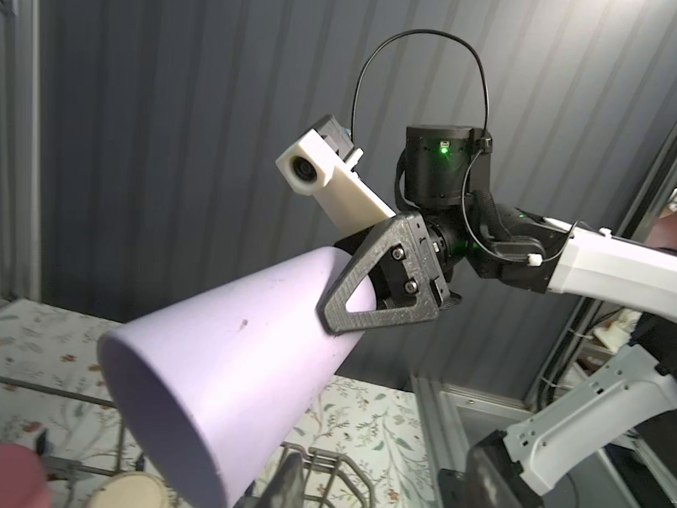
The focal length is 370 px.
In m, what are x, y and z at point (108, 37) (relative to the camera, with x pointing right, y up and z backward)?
(-0.320, 0.287, -0.577)

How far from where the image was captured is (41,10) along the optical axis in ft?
1.87

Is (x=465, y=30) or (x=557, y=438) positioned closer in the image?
(x=557, y=438)

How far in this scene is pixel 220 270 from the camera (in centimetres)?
70.0

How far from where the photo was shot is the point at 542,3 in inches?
20.54

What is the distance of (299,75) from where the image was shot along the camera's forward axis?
1.892 feet

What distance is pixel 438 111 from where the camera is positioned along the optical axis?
582mm

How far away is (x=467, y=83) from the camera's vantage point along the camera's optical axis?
0.57m

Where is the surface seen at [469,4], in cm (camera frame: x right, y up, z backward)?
(19.5, 34.2, -52.9)

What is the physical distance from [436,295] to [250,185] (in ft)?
1.52

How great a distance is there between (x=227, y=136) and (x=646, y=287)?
1.928 feet

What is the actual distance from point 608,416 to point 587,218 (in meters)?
0.38

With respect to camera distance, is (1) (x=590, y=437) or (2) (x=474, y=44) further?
(2) (x=474, y=44)

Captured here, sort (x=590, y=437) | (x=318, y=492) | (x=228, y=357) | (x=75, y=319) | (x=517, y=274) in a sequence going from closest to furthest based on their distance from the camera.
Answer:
1. (x=228, y=357)
2. (x=517, y=274)
3. (x=590, y=437)
4. (x=318, y=492)
5. (x=75, y=319)

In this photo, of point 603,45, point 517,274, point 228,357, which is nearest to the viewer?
point 228,357

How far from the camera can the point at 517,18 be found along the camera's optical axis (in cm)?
53.1

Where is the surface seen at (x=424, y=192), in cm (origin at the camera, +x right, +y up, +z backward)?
(7.3, 4.7, -30.4)

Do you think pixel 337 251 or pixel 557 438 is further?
pixel 557 438

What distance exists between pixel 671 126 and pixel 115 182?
0.93m

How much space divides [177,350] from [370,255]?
0.354 feet

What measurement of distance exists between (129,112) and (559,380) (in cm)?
91.4

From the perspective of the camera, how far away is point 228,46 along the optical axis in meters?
0.57

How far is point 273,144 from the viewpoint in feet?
2.02
